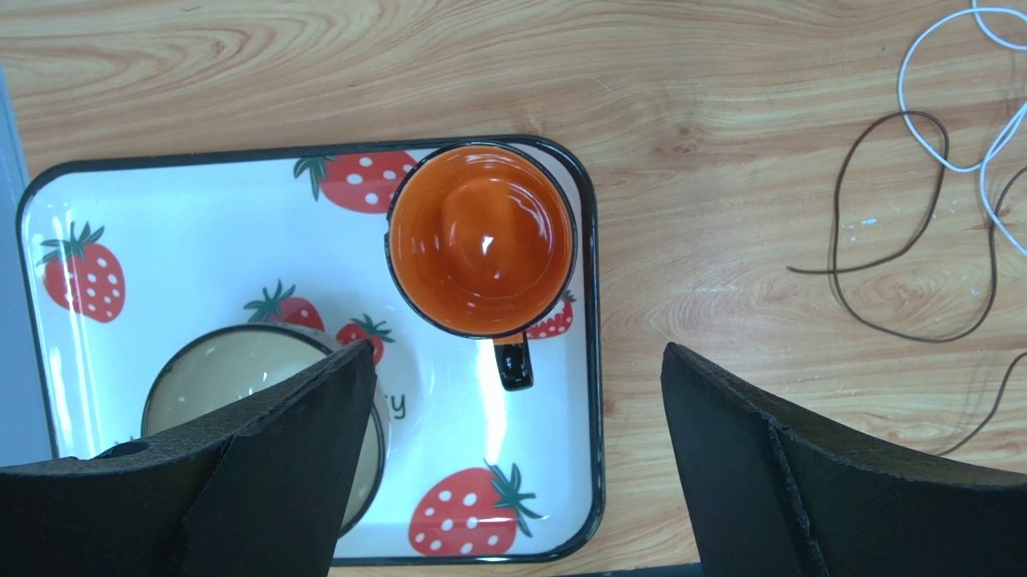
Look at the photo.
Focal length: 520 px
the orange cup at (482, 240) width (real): 8.9 centimeters
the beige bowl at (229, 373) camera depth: 28.0 centimeters
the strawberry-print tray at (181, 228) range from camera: 32.7 centimeters
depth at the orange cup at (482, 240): 31.0 centimeters
